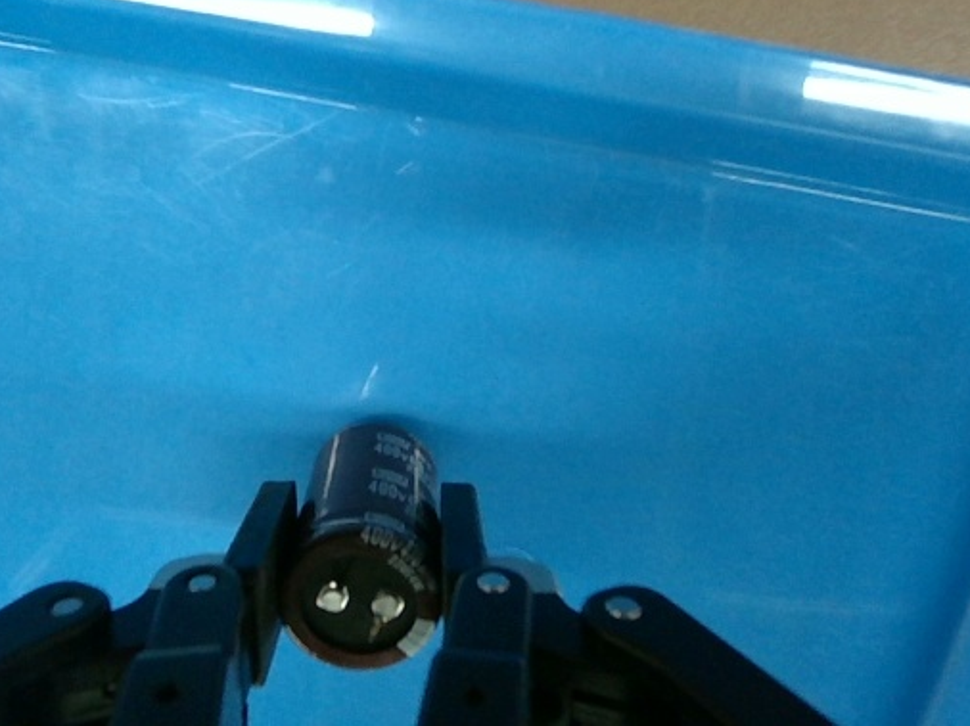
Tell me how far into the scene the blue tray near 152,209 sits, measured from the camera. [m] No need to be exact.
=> 0.18
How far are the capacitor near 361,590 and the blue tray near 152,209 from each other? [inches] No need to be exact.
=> 4
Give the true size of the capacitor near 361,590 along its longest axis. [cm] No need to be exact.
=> 5
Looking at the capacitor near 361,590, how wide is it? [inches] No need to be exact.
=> 1
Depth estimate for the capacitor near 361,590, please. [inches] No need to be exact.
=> 5
